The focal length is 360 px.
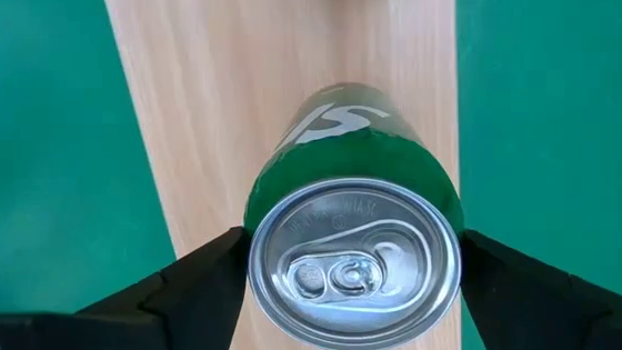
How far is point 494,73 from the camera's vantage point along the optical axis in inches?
9.08

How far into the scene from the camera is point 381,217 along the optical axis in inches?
3.45

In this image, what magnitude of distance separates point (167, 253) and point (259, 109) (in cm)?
15.7

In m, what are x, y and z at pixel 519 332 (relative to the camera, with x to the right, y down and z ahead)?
(0.045, 0.034, 0.075)

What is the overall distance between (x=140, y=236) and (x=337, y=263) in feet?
0.835

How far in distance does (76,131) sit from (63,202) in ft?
0.210

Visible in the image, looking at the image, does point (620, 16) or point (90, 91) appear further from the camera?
point (90, 91)

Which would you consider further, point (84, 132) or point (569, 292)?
point (84, 132)

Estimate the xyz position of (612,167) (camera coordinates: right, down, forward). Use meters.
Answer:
(0.203, -0.005, 0.235)

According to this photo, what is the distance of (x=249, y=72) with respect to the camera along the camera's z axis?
0.214 m

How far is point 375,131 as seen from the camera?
4.05 inches

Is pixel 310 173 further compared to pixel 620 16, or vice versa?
pixel 620 16

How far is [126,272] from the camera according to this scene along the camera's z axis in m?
0.310

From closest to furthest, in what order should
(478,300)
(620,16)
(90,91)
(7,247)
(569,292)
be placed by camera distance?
1. (569,292)
2. (478,300)
3. (620,16)
4. (90,91)
5. (7,247)

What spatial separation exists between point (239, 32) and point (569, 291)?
0.197 meters

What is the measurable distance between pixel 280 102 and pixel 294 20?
46 millimetres

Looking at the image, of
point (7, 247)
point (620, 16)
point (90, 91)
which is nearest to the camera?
point (620, 16)

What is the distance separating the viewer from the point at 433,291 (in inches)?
3.58

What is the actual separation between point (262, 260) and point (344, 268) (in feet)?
0.070

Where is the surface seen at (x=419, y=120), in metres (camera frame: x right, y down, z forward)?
(0.064, -0.032, 0.211)

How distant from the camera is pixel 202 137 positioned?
23.1 centimetres

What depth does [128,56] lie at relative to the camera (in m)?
0.220

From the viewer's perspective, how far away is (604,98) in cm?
22.5
